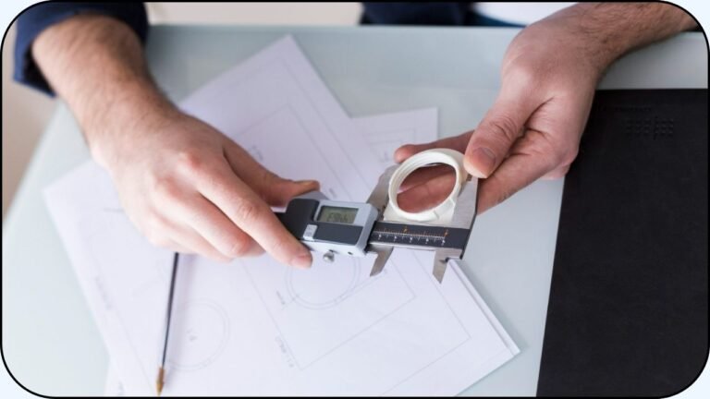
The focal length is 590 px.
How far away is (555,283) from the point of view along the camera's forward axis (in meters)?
0.62

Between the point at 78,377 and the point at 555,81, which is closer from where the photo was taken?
the point at 555,81

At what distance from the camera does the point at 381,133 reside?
0.78 m

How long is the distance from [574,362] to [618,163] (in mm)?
230

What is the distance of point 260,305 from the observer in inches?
30.5

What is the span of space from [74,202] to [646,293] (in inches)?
33.1

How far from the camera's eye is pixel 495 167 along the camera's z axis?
594 millimetres

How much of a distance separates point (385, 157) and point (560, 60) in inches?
9.2

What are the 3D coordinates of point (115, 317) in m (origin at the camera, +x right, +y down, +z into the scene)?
(-0.35, 0.17, 0.85)

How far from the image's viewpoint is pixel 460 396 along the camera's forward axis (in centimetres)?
69

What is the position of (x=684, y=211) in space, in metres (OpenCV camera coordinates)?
(0.35, 0.01, 0.62)

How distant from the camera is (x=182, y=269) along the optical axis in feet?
2.74

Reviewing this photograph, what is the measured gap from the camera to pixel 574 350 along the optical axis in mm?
612

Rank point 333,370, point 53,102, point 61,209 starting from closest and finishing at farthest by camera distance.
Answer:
point 333,370 → point 61,209 → point 53,102

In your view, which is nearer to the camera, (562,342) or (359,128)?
(562,342)

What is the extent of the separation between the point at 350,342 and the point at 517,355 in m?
0.20

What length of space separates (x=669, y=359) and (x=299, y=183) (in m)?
0.44

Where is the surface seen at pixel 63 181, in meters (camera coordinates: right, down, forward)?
(-0.49, -0.03, 0.99)

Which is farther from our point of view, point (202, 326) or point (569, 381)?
point (202, 326)

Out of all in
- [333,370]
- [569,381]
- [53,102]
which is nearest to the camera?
[569,381]

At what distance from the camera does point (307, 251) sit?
24.9 inches

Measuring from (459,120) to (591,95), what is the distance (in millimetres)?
155

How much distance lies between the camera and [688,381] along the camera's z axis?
59cm
